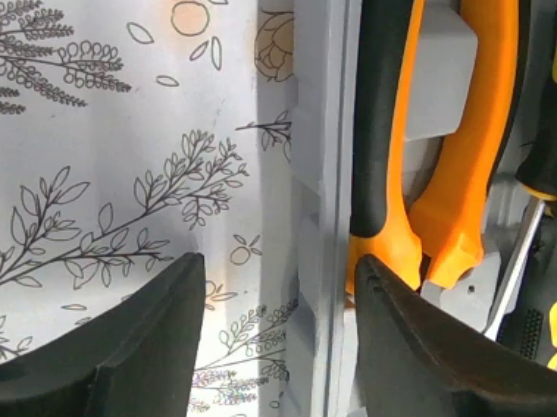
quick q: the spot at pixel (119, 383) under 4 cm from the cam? no
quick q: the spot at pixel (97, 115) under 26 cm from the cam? yes
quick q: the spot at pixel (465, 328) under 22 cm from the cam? yes
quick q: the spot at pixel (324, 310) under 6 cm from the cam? no
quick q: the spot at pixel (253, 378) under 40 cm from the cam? yes
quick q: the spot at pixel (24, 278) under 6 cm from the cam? no
